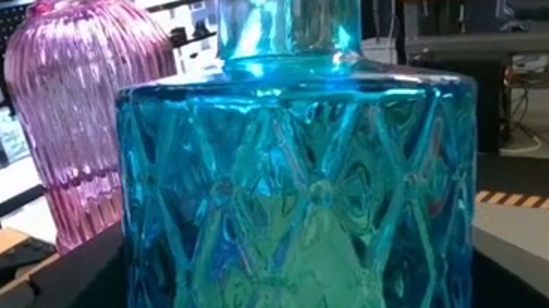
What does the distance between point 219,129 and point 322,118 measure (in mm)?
15

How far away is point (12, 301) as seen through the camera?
0.210ft

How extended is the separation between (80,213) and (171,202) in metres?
0.114

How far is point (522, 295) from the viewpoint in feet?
0.251

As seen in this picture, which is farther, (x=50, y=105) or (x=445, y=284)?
(x=50, y=105)

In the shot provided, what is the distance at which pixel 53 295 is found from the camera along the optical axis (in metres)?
0.067

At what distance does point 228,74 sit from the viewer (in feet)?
0.260

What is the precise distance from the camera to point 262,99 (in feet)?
0.224

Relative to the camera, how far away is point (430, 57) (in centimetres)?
257.3

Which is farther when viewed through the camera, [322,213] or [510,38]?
[510,38]

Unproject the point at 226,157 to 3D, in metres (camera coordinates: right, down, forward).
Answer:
(-0.007, 0.001, 0.070)

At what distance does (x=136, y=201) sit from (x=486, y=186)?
2.354 m

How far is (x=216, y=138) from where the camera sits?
0.070m

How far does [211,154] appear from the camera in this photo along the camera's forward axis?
0.071 meters

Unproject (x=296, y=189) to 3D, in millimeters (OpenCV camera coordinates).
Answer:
(3, 5, 69)

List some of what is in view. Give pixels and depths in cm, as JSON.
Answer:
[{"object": "pink vase", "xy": [83, 81], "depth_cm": 16.0}, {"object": "teal diamond-patterned vase", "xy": [296, 214], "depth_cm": 6.9}]

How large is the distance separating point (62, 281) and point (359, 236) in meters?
0.045

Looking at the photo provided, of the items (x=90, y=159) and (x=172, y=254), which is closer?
(x=172, y=254)
